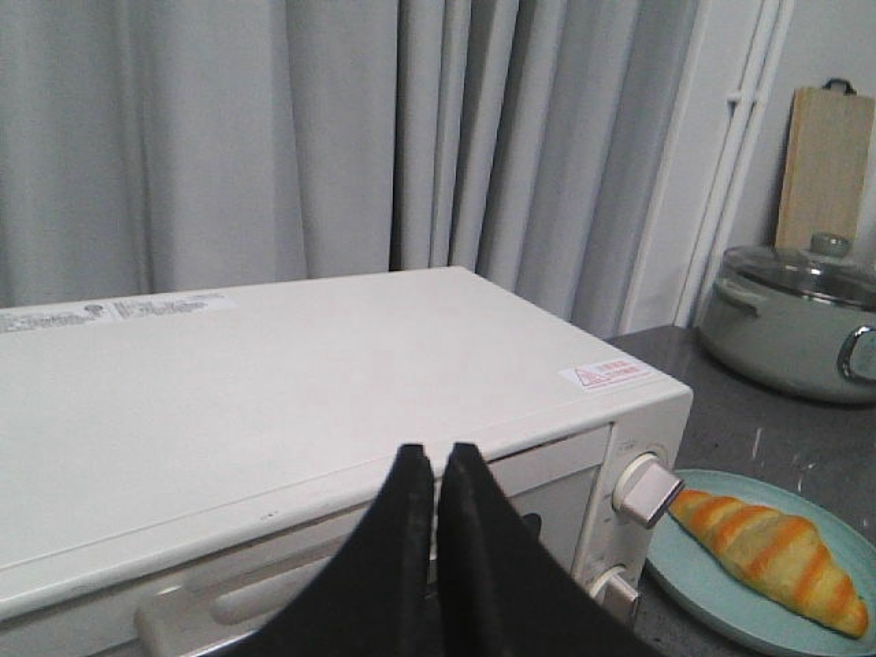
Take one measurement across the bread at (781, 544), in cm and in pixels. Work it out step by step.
Real size ≈ 6.4 cm
Edges: (756, 589), (798, 516)
Apparent size = √((798 - 756)² + (589 - 516)²) = 84 px
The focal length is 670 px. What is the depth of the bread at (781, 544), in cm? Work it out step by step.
Depth = focal length × real size / apparent size = 670 × 6.4 / 84 = 51.0 cm
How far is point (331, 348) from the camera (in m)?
0.34
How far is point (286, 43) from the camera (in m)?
0.53
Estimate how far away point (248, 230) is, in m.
0.57
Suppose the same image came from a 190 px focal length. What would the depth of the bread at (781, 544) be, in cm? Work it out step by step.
Depth = focal length × real size / apparent size = 190 × 6.4 / 84 = 14.5 cm
